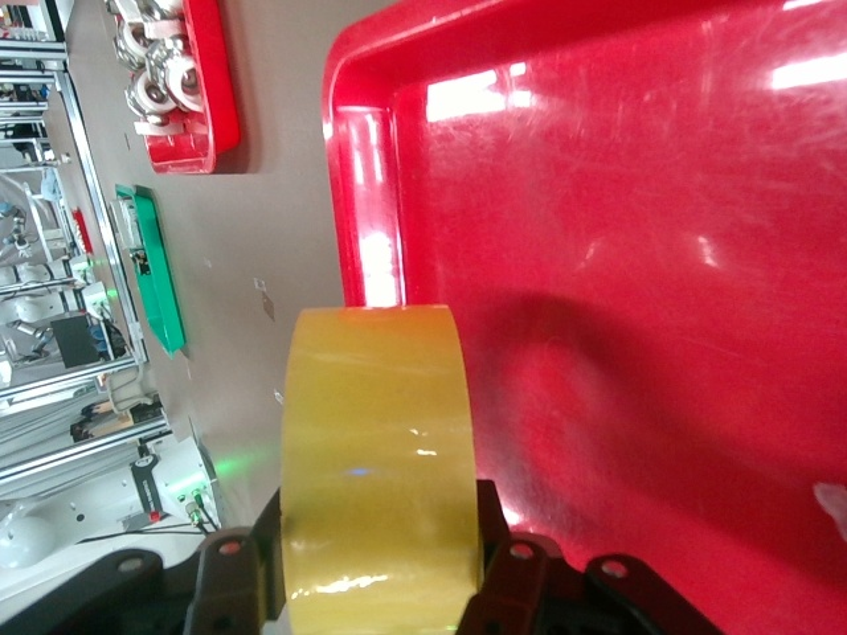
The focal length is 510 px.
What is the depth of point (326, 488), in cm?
12.2
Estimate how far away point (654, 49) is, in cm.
15.0
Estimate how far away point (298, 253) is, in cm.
41.7
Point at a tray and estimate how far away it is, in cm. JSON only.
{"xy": [604, 177], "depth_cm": 17.5}
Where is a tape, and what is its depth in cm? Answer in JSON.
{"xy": [380, 528], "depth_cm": 12.0}
